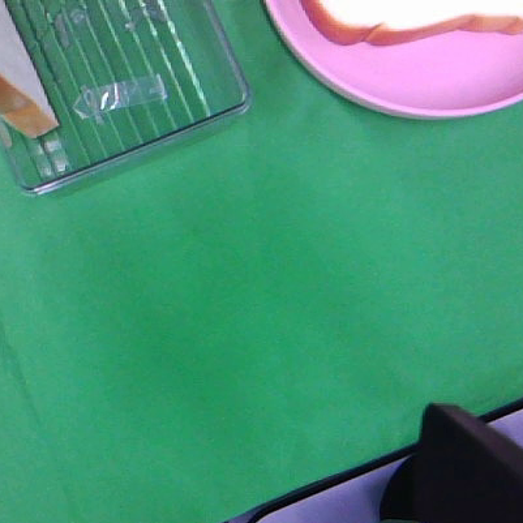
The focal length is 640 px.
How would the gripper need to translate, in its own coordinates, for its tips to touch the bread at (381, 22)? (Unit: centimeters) right by 10.8; up by 8.1; forward by 29.8
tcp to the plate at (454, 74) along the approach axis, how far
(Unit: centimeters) 30.8
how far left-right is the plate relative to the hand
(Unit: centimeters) right by 15.8
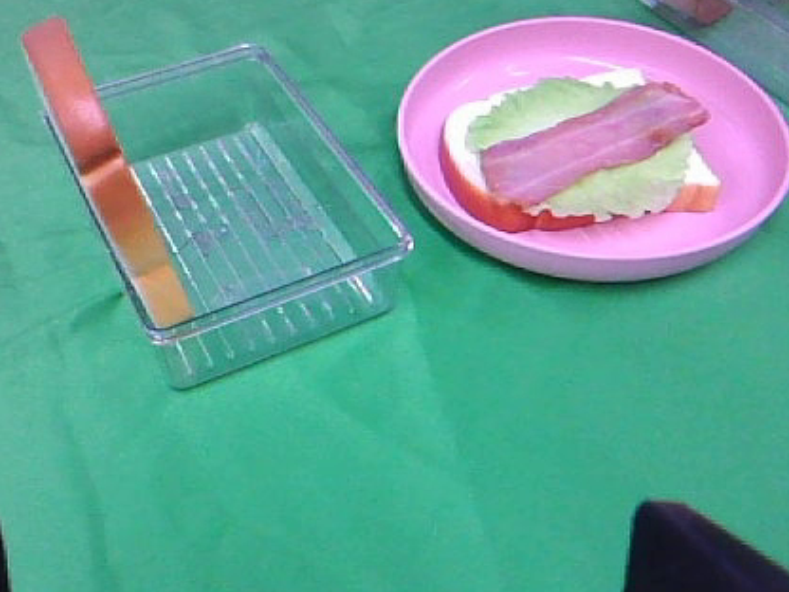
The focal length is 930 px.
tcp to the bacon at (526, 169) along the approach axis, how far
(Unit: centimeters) 38.9
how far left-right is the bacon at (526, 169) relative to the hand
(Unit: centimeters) right by 11.8
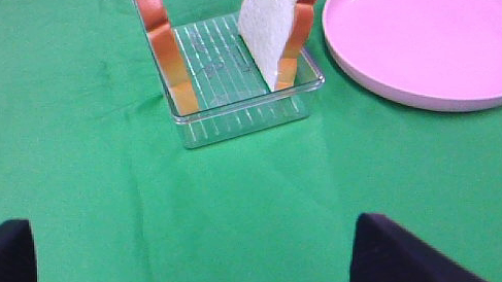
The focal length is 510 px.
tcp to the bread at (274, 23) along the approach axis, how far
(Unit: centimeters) 35.1
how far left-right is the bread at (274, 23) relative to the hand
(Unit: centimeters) right by 7.9
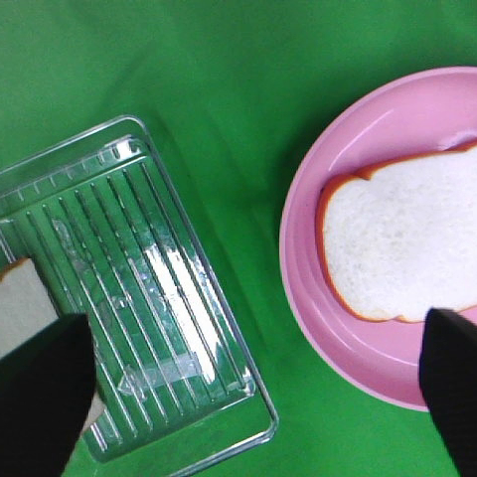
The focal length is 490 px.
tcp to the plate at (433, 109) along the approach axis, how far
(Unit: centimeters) 21.0
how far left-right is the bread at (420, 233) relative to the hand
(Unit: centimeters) right by 10.4
